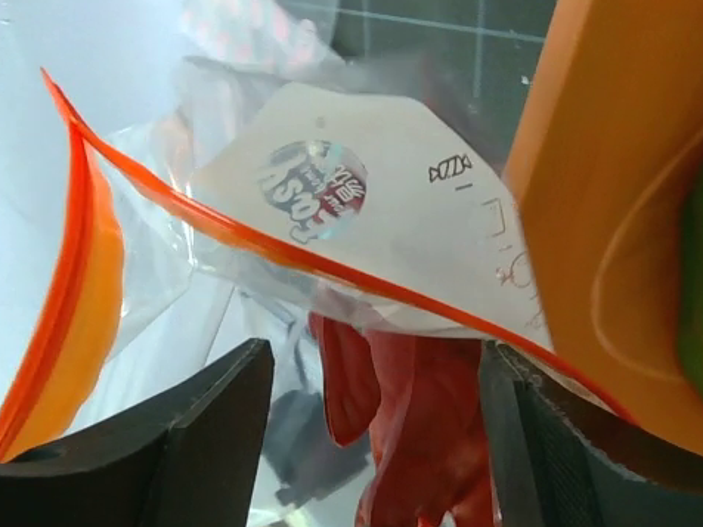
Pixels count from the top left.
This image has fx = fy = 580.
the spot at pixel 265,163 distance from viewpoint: 14.9 centimeters
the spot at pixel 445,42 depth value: 36.2 centimeters
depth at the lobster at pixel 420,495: 14.6 centimeters
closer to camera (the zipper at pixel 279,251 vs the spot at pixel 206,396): the spot at pixel 206,396
